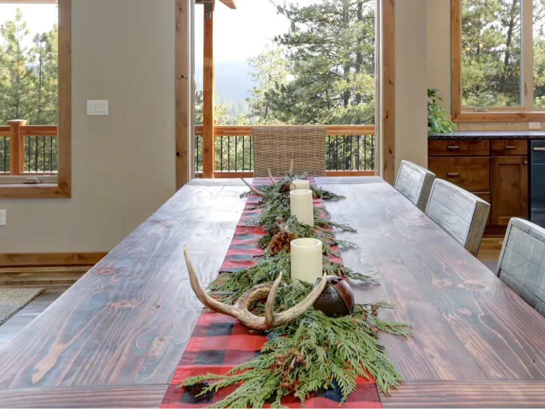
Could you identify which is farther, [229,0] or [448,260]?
[229,0]

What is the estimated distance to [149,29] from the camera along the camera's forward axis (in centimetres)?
392

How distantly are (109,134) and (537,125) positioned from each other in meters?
3.95

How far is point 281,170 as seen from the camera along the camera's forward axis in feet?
11.0

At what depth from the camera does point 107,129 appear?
397cm

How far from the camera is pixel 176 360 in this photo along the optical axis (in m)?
0.78

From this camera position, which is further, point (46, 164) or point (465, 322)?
point (46, 164)

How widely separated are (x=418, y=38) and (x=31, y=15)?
2914mm

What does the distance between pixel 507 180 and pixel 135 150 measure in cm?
305

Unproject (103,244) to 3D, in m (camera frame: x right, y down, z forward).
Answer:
(-1.25, 0.30, 4.05)

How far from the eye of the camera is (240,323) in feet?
2.93

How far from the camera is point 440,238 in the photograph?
4.83 ft

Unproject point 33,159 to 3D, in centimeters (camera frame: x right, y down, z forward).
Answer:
(-184, -34, 422)

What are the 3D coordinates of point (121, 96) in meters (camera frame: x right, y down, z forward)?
(-1.09, -0.78, 3.95)

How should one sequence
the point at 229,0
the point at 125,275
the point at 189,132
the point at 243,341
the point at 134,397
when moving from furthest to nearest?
the point at 229,0 > the point at 189,132 > the point at 125,275 > the point at 243,341 > the point at 134,397

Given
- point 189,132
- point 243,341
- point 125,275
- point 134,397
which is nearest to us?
point 134,397

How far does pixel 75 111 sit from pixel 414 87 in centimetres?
251

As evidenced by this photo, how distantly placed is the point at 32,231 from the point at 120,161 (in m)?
0.83

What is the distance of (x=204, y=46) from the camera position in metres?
6.15

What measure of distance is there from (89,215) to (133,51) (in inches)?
48.9

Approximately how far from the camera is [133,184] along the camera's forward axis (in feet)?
13.2

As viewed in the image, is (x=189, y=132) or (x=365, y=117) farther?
(x=365, y=117)

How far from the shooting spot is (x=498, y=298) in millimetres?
986
